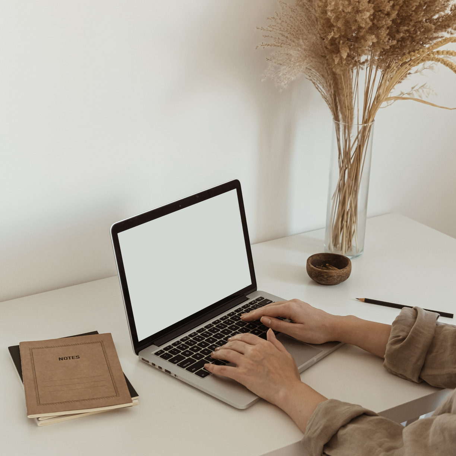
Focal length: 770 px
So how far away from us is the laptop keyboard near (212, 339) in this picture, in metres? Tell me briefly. The z-distance from the camera to the laptop keyboard near (212, 339) is 1.208m.
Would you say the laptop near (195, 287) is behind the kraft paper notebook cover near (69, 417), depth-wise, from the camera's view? Yes.
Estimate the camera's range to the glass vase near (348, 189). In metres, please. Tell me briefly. The z-distance from the camera to the glass vase near (348, 189) is 1.475m.
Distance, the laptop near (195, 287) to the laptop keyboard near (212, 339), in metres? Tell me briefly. A string stretched from the laptop near (195, 287) to the laptop keyboard near (212, 339) would measure 0.101m.
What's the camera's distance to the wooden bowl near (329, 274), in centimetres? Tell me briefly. Seen from the camera, the wooden bowl near (329, 274) lies at a depth of 137.8cm.
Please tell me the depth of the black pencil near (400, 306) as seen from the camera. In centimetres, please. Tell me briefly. The estimated depth of the black pencil near (400, 306) from the camera is 132.3cm.
